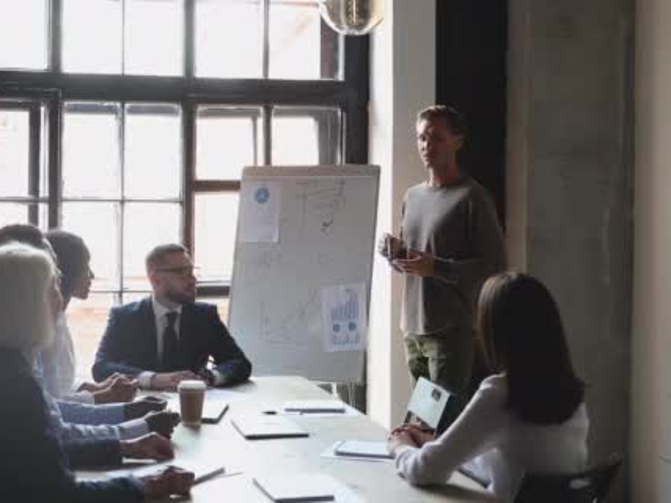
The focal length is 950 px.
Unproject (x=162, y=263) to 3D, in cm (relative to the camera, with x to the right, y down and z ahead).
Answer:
(-64, 4, 348)

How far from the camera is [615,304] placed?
4.33 m

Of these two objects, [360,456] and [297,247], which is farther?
[297,247]

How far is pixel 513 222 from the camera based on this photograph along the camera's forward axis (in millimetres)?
4412

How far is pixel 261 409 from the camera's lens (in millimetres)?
2814

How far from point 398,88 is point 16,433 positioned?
2.90 m

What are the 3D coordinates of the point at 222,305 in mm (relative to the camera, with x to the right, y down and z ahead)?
(-548, 263, 4570)

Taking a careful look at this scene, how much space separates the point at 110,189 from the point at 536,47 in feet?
6.71

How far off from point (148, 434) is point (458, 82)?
2735 millimetres

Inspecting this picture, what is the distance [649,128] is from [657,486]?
5.03 feet

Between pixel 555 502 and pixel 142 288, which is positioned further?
pixel 142 288

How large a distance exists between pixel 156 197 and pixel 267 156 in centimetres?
57

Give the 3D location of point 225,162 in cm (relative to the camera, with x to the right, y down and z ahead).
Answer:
(-53, -43, 454)

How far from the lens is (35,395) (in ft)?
5.85

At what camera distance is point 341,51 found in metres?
4.63

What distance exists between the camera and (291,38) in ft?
15.1

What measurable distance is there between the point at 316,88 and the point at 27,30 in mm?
1381

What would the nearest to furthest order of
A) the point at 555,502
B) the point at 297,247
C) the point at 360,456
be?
1. the point at 555,502
2. the point at 360,456
3. the point at 297,247

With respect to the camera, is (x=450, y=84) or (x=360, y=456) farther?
(x=450, y=84)

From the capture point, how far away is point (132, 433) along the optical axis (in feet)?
7.55

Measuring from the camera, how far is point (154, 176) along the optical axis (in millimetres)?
4459

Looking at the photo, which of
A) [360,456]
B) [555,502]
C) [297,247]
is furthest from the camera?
[297,247]

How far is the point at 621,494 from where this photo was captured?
4.35m
